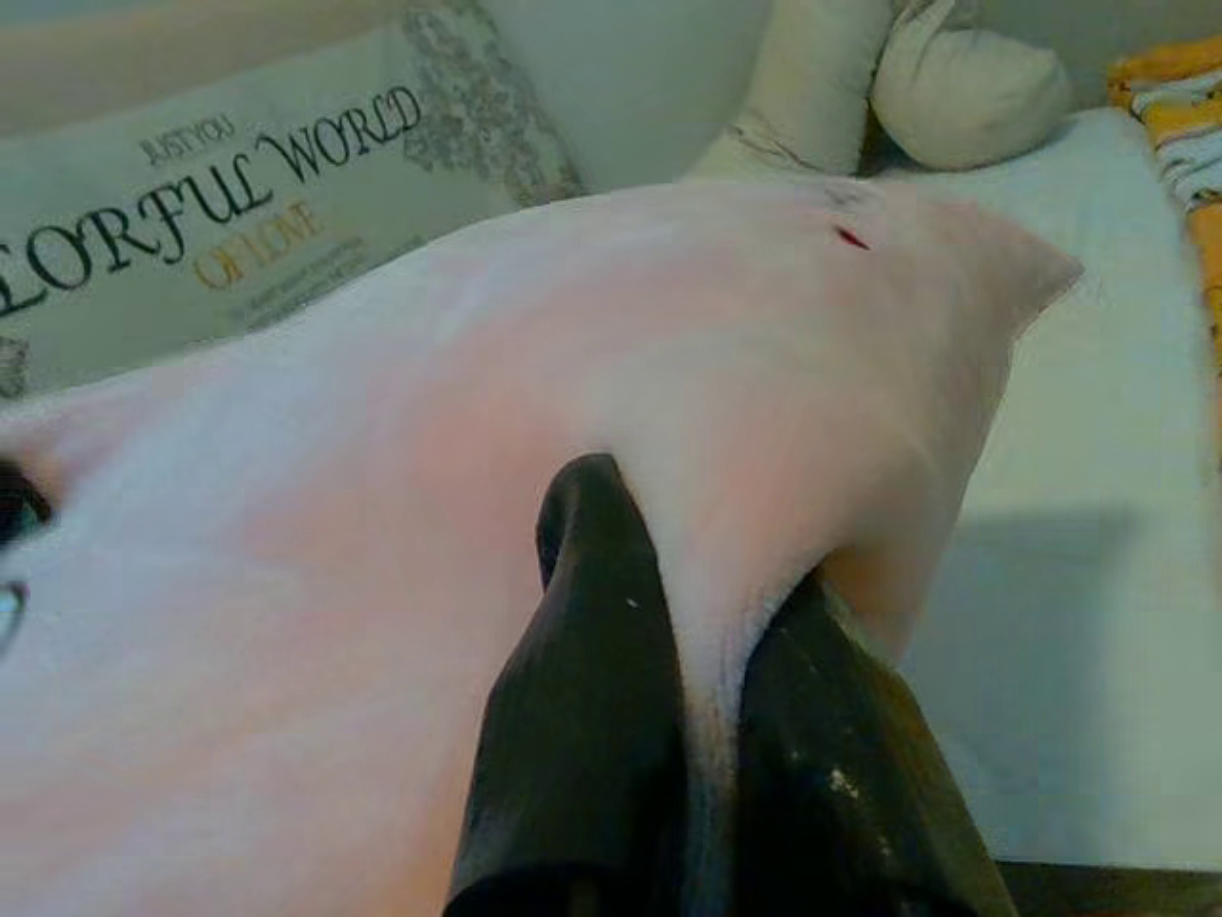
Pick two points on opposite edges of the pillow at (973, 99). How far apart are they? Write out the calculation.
Physical size ≈ 21.1 cm
Edges: (884, 50), (1042, 138)
Size in pixels = √((1042 − 884)² + (138 − 50)²) = 181 px
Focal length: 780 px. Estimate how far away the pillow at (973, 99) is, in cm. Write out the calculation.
Depth = focal length × physical size ÷ size in pixels = 780 × 21.1 ÷ 181 = 90.9 cm
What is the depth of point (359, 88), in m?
1.046
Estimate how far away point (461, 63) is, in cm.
120.6
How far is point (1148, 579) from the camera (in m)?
0.341
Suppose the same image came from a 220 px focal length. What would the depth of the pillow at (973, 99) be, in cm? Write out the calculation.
Depth = focal length × physical size ÷ size in pixels = 220 × 21.1 ÷ 181 = 25.6 cm
